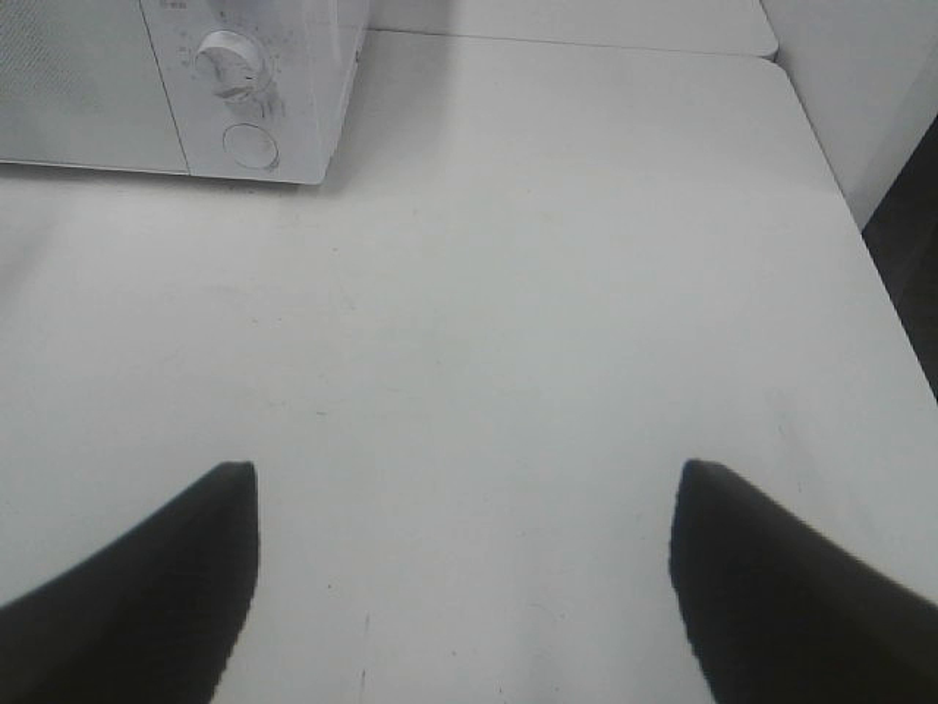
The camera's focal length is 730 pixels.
the round button seen at (249, 143) est. width (cm): 3.4
the power knob - width (cm): 3.4
the round button seen at (249, 143) observed depth (cm): 48.9
